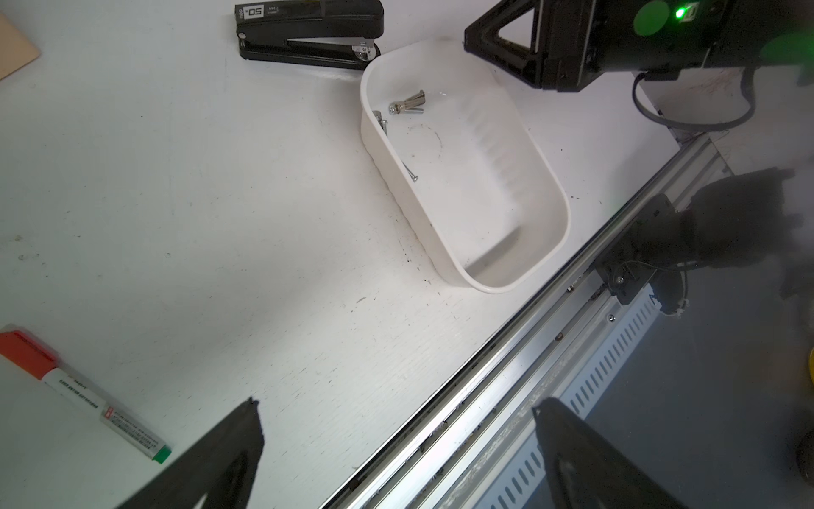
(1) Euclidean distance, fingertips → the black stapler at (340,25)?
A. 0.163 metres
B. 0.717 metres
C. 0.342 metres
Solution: C. 0.342 metres
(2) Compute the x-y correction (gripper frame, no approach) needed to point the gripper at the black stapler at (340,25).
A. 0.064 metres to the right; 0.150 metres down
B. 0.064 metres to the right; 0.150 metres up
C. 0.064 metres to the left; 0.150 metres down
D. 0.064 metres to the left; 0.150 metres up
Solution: D. 0.064 metres to the left; 0.150 metres up
